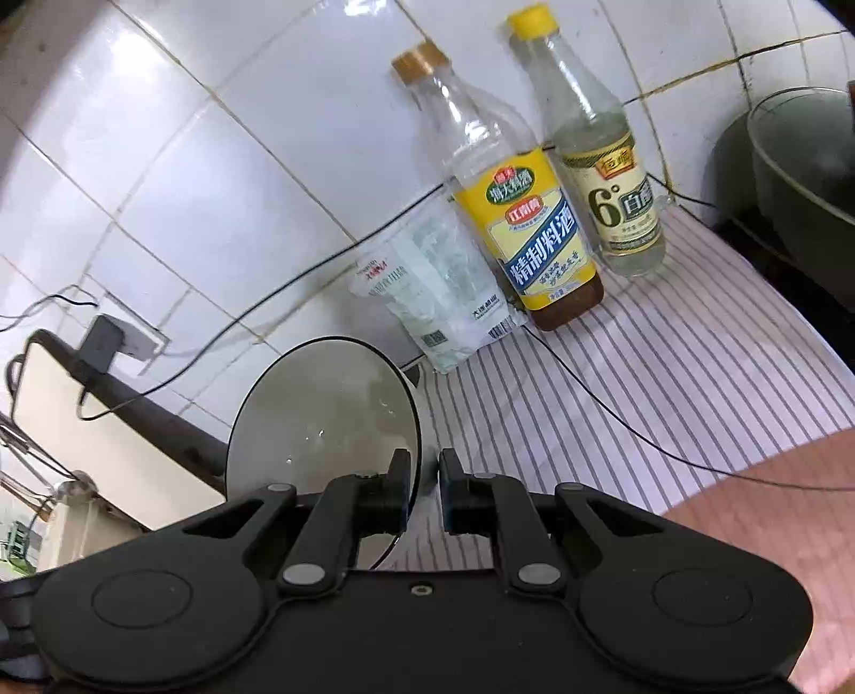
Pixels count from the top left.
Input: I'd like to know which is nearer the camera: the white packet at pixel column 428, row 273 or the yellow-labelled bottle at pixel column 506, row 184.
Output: the yellow-labelled bottle
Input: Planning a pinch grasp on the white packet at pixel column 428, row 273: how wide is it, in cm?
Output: about 9.2 cm
